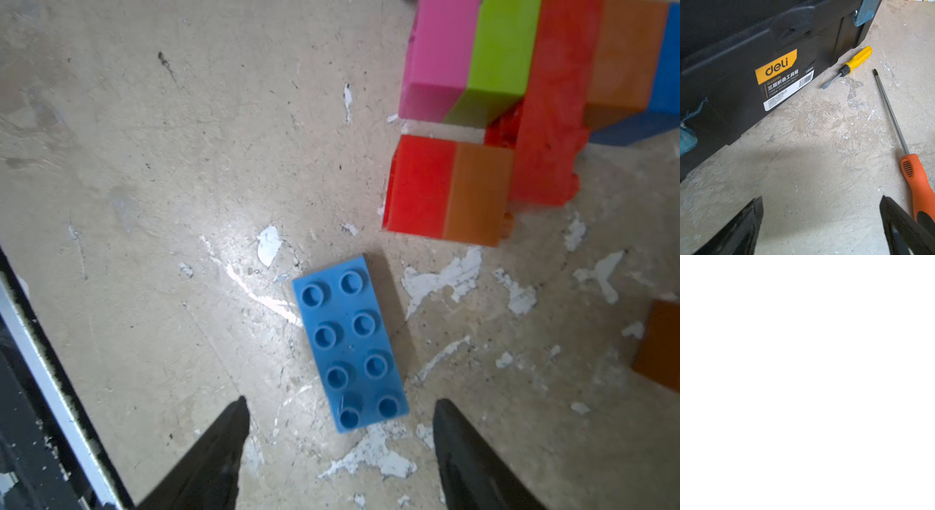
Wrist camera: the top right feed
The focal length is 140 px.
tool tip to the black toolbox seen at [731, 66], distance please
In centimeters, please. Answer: ~10.8 cm
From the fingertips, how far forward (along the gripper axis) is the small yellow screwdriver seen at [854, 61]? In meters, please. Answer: ~0.197 m
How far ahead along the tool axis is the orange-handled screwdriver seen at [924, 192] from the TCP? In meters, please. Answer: ~0.050 m
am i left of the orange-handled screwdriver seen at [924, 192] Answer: yep
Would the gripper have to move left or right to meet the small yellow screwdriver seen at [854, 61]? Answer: right
